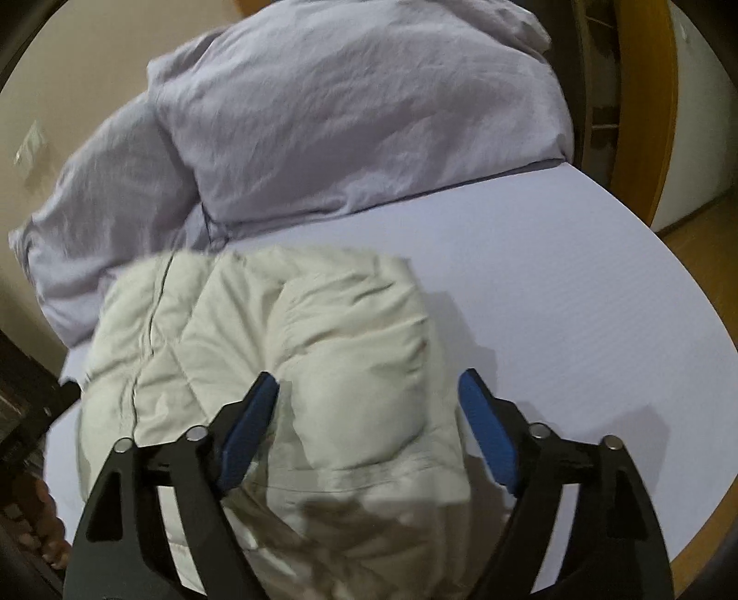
Input: Let me know the depth of the surface at [608, 377]. Report lengths in metres.
Output: 0.140
Input: Please give distance of the surface at [312, 173] from the surface at [270, 220]. Report lengths in metres.
Output: 0.099
Input: Which is the far one, the surface at [448, 344] or the surface at [195, 481]?
Output: surface at [448, 344]
